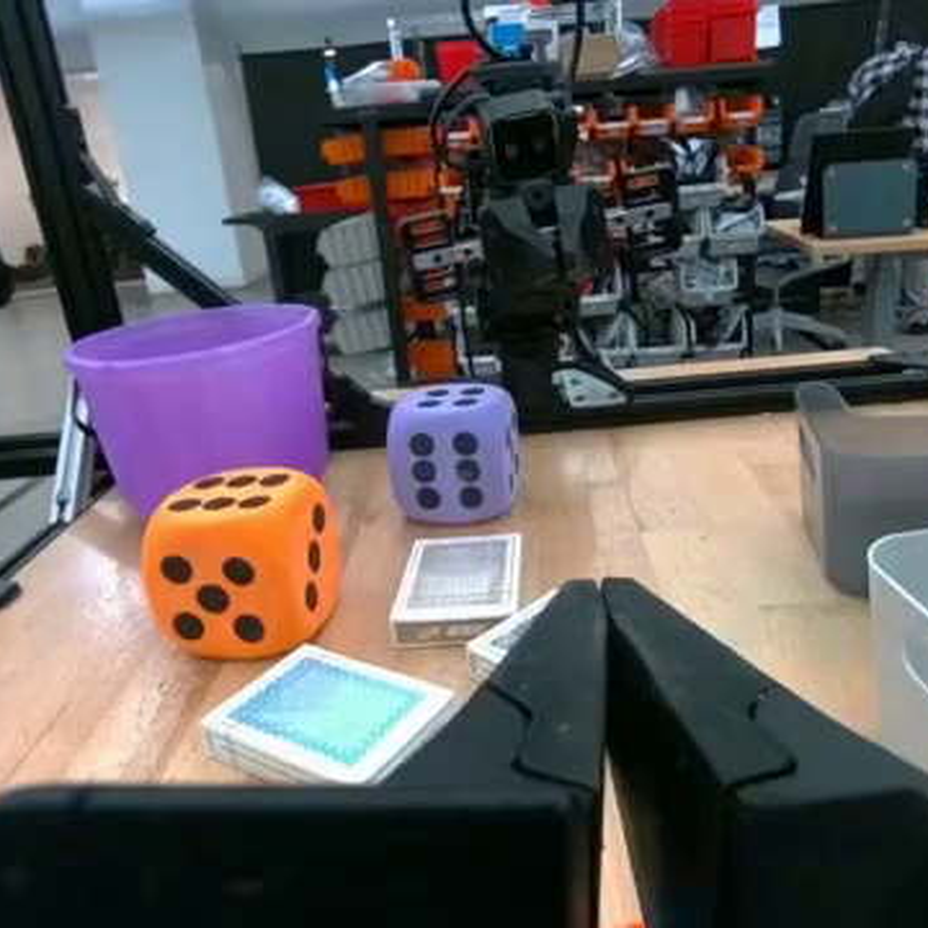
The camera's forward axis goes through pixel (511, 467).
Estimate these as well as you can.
**Tell me the x, y, z offset in millimetres from the gripper's fingertips to the orange die, along camera axes x right, y down, z forward.**
(-147, 29, 305)

